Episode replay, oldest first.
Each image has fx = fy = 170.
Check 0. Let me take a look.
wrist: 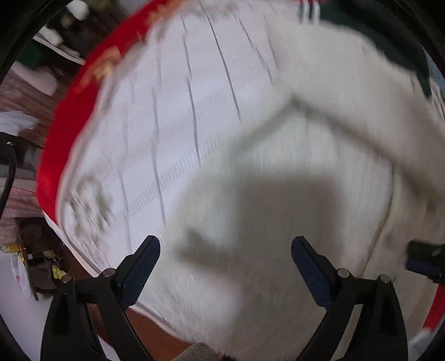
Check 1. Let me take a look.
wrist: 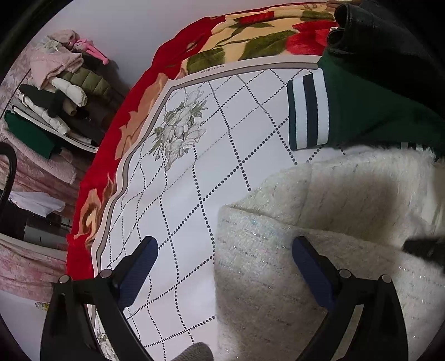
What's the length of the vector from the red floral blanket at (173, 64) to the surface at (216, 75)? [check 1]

27.1 centimeters

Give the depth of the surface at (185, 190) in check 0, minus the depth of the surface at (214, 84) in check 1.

-9.7 centimeters

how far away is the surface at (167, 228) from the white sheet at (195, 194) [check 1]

6.0 centimeters

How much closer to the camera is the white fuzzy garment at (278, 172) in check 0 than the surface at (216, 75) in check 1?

12.2 centimeters

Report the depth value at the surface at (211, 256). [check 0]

18.3 centimeters

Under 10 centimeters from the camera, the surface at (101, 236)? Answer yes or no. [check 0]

no

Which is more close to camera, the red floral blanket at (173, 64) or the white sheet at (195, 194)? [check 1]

the white sheet

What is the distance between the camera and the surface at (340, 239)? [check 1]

10.4 centimeters

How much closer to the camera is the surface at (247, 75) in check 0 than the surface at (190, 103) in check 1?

10.0 centimeters

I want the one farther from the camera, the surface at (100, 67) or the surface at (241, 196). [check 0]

the surface at (100, 67)

